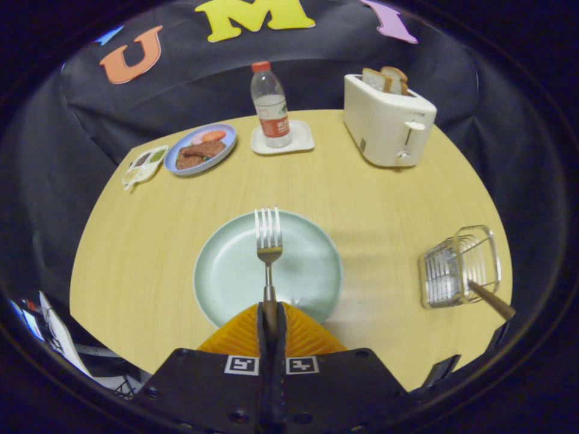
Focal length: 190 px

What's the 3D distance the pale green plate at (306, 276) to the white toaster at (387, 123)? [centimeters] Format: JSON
{"answer_cm": 30.1}

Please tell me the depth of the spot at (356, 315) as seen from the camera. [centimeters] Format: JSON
{"answer_cm": 21.4}

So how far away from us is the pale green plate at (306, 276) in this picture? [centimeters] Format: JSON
{"answer_cm": 24.8}

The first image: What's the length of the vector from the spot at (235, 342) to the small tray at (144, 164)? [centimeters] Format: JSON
{"answer_cm": 60.0}

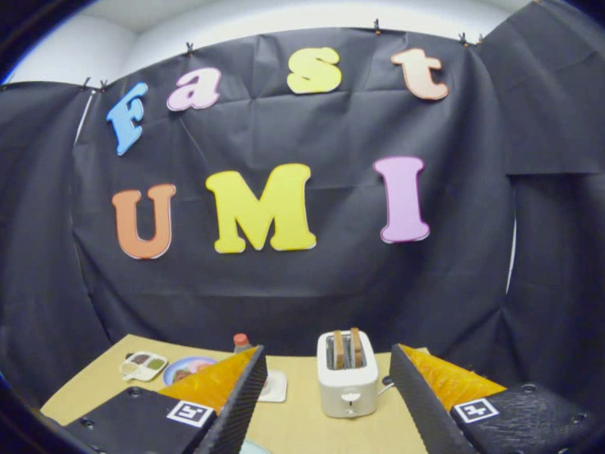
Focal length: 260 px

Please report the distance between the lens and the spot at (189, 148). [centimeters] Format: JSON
{"answer_cm": 83.4}

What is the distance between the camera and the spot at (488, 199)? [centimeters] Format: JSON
{"answer_cm": 68.9}

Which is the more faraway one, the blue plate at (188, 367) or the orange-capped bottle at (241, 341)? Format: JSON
{"answer": "blue plate"}

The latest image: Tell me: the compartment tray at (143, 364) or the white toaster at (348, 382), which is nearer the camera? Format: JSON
{"answer": "white toaster"}

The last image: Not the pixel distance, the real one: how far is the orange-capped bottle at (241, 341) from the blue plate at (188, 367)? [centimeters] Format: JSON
{"answer_cm": 32.1}

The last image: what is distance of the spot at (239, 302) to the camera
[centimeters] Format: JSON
{"answer_cm": 83.3}

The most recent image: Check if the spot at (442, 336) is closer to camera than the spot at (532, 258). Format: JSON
{"answer": false}

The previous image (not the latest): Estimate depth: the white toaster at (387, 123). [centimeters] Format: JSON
{"answer_cm": 25.2}

